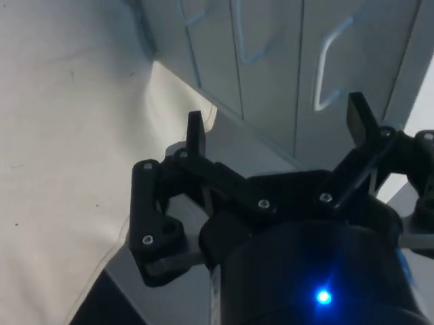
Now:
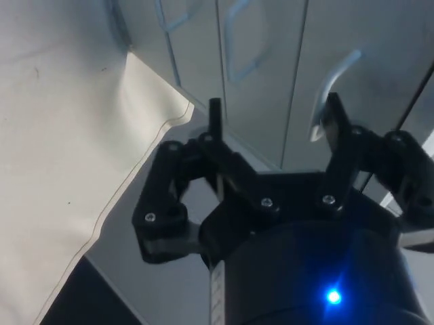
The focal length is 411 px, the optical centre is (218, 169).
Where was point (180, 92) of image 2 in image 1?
[202, 94]
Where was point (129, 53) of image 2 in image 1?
[154, 62]
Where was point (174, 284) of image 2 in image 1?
[197, 306]
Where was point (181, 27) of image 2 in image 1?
[199, 25]
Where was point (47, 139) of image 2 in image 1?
[79, 140]
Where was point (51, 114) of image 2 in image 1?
[83, 115]
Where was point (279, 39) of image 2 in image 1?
[283, 20]
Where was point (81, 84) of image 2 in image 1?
[110, 88]
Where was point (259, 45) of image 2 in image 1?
[267, 29]
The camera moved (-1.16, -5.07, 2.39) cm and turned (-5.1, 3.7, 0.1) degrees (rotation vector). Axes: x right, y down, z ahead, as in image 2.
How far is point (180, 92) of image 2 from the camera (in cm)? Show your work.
In image 1: (202, 94)
Lens distortion: small
With the camera's turn undone = (202, 94) rotated by (5.1, -3.7, -0.1) degrees = (175, 55)
Shift in y = 55 - 92 = -37 px
Pixels from centre = 55 - 169 = -114 px
Depth = (focal length * move down - pixels from centre * move ahead) / shift = (411 * (-5.07) - (-114) * 2.39) / (-37) = (-2083.77 - (-272.46)) / (-37) = -1811.31 / (-37) = 49.0 cm
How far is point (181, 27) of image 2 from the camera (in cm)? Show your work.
In image 1: (199, 25)
Lens distortion: small
With the camera's turn undone = (199, 25) rotated by (5.1, -3.7, -0.1) degrees = (171, -18)
Shift in y = -18 - 27 = -45 px
Pixels from centre = -18 - 169 = -187 px
Depth = (focal length * move down - pixels from centre * move ahead) / shift = (411 * (-5.07) - (-187) * 2.39) / (-45) = (-2083.77 - (-446.93)) / (-45) = -1636.84 / (-45) = 36.4 cm
